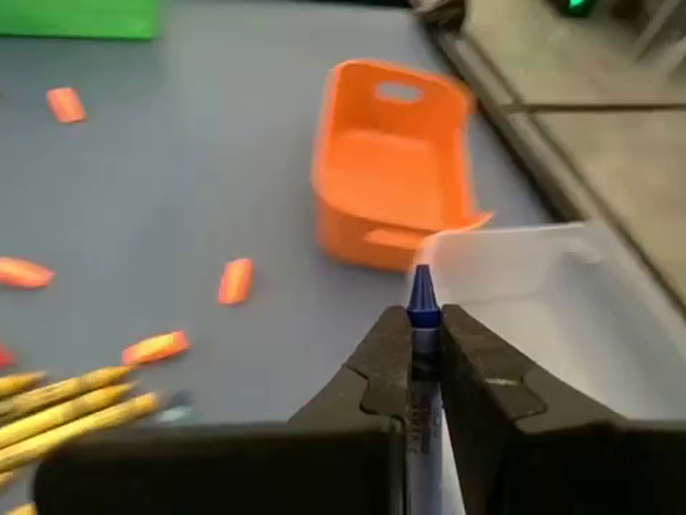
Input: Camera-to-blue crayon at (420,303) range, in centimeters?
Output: 10.2
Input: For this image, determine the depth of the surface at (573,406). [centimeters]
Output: 5.9
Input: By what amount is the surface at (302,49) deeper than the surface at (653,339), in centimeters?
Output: 21.2
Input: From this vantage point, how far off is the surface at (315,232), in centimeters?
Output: 31.0
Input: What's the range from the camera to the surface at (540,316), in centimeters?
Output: 29.5
